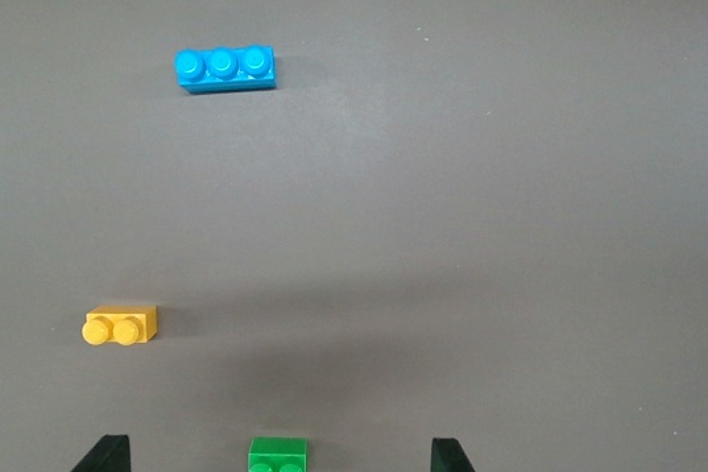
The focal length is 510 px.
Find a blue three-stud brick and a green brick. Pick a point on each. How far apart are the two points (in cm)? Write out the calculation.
Blue three-stud brick: pixel (222, 69), depth ≈ 48.8 cm
Green brick: pixel (277, 458), depth ≈ 55.3 cm
Difference across the image ≈ 40.1 cm
Depth difference = 55.3 - 48.8 = 6.5 cm
Straight-line distance = √(difference across the image² + depth difference²) = √(40.1² + 6.5²) = 40.6 cm
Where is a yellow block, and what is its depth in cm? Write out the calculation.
Pixel: (110, 323)
Edges: (83, 325), (156, 325)
Apparent size = 156 - 83 = 73 px
True size ≈ 7.2 cm
Distance = focal length · true size / apparent size = 510 · 7.2 / 73 = 50.3 cm
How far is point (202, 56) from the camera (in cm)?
49.1
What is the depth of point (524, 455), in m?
0.601
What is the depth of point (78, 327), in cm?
57.3
